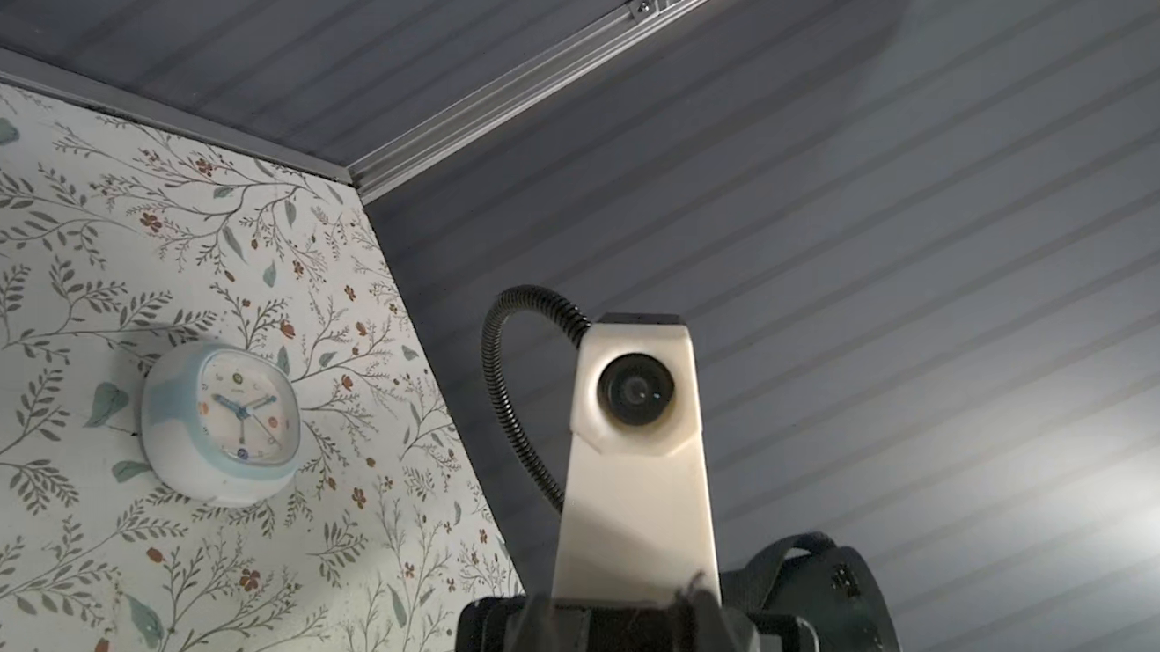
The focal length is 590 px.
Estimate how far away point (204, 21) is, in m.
0.464
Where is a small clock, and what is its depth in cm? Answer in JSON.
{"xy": [222, 423], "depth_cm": 38.2}
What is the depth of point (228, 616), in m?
0.362
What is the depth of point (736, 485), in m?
0.728
